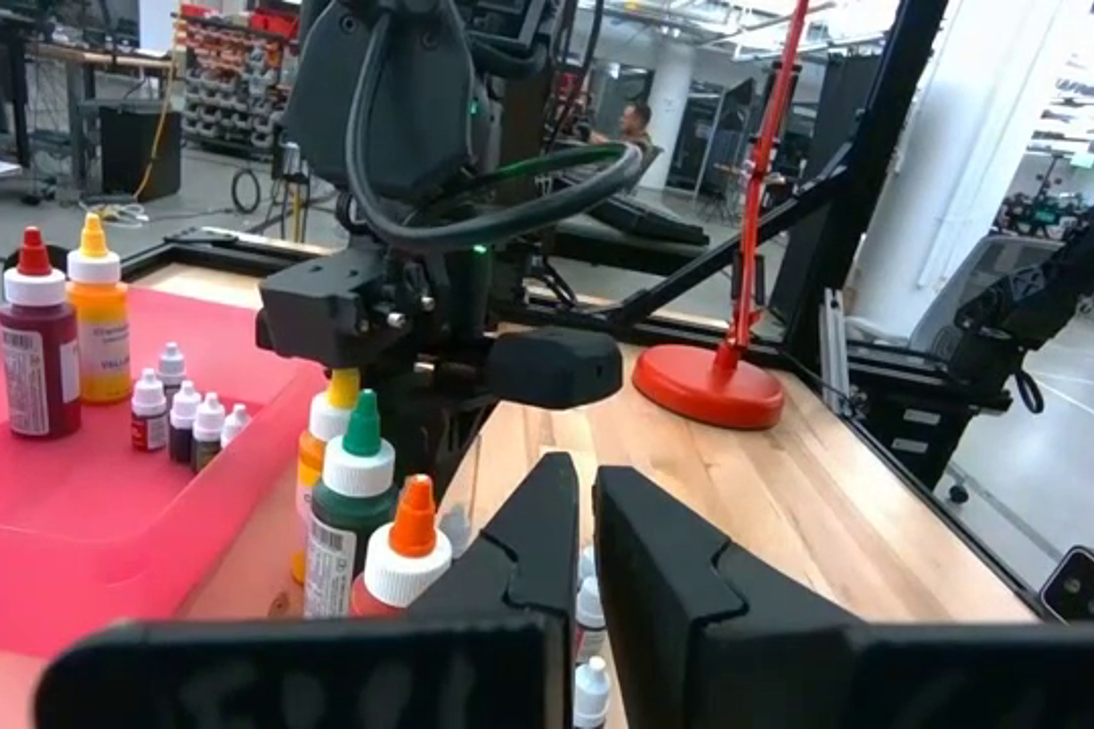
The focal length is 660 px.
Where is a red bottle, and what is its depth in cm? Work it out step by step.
Location: (37, 316)
Endpoints: (30, 227), (46, 437)
Size in pixels = sqrt((46 - 30)^2 + (437 - 227)^2) = 211 px
Actual size ≈ 12.4 cm
Depth = focal length * actual size / size in pixels = 660 * 12.4 / 211 = 38.8 cm
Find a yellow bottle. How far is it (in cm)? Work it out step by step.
Location: (96, 290)
Endpoints: (93, 215), (102, 401)
Size in pixels = sqrt((102 - 93)^2 + (401 - 215)^2) = 186 px
Actual size ≈ 12.0 cm
Depth = focal length * actual size / size in pixels = 660 * 12.0 / 186 = 42.6 cm
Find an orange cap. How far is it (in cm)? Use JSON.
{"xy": [412, 539], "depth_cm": 21.1}
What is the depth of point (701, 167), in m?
3.893
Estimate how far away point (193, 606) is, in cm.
30.2
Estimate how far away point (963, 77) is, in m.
3.164
